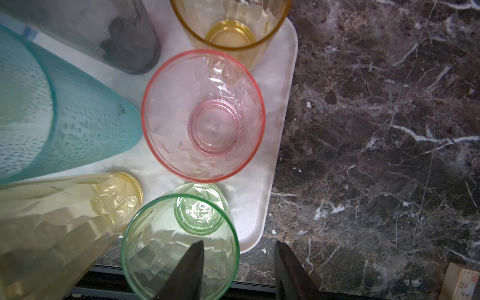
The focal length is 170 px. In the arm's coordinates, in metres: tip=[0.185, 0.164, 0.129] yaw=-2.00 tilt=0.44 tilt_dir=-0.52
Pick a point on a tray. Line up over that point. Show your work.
Tray: pixel (247, 189)
Spot straight below the gripper: (234, 194)
Gap right in the picture ≈ 0.017 m
Gap up in the picture ≈ 0.007 m
Picture right, in the arm's axes = (cos(yaw), sin(yaw)) = (cos(-2.00), sin(-2.00)) = (-0.416, -0.909)
Picture up, in the arm's axes = (-sin(yaw), cos(yaw)) = (0.909, -0.416)
Move = gap right · picture right + gap up · picture up = 0.017 · (-0.416, -0.909) + 0.007 · (0.909, -0.416) = (-0.001, -0.018) m
Target = tip + move = (0.185, 0.164) + (-0.001, -0.018) = (0.184, 0.146) m
Distance to move = √((-0.001)² + (-0.018)²) = 0.018 m
Already lined up (within 0.02 m)? 0.018 < 0.02, so yes
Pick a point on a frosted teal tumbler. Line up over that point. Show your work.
Frosted teal tumbler: pixel (69, 124)
Spot straight below the gripper: (234, 194)
Gap right in the picture ≈ -0.096 m
Gap up in the picture ≈ 0.066 m
Picture right, in the arm's axes = (cos(yaw), sin(yaw)) = (cos(-2.00), sin(-2.00)) = (-0.416, -0.909)
Picture up, in the arm's axes = (-sin(yaw), cos(yaw)) = (0.909, -0.416)
Move = gap right · picture right + gap up · picture up = -0.096 · (-0.416, -0.909) + 0.066 · (0.909, -0.416) = (0.100, 0.060) m
Target = tip + move = (0.185, 0.164) + (0.100, 0.060) = (0.285, 0.224) m
Distance to move = √(0.100² + 0.060²) = 0.117 m
Already lined up (within 0.02 m)? 0.117 ≥ 0.02, so no
